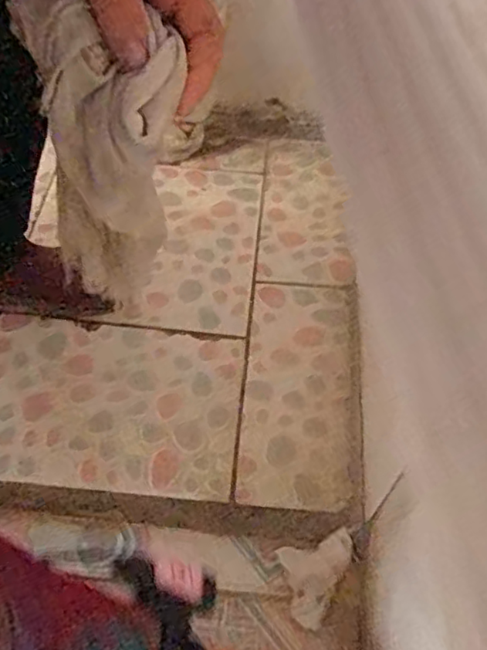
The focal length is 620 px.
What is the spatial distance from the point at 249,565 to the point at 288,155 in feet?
1.990

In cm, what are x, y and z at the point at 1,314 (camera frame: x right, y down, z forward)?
(-28.4, -1.2, 73.5)

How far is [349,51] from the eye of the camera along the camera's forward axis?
0.878 m

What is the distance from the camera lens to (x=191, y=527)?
599mm

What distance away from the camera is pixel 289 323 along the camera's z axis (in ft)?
2.482

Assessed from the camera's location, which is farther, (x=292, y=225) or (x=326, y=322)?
(x=292, y=225)

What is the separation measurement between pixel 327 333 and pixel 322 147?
13.02 inches

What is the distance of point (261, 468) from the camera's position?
2.094 feet

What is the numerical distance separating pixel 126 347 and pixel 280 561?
1.001ft

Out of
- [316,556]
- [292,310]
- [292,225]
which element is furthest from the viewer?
[292,225]

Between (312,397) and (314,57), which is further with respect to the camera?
(314,57)

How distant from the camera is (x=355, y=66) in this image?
2.885ft

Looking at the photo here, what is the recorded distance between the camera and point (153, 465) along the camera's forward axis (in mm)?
635

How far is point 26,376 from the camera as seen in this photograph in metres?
0.701

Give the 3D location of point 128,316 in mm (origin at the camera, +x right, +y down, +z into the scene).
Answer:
(-139, -9, 750)

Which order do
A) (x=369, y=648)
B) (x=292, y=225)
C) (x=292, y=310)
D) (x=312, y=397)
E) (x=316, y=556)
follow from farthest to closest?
(x=292, y=225), (x=292, y=310), (x=312, y=397), (x=316, y=556), (x=369, y=648)

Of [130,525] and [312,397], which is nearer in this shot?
[130,525]

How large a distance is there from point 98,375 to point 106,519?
0.559 feet

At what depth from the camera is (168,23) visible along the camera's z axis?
31.5cm

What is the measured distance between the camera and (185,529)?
0.597 metres

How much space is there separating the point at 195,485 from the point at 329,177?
0.506 meters

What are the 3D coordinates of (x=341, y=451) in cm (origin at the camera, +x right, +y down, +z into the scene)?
(10.3, 13.3, 64.6)

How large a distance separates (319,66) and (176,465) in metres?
0.616
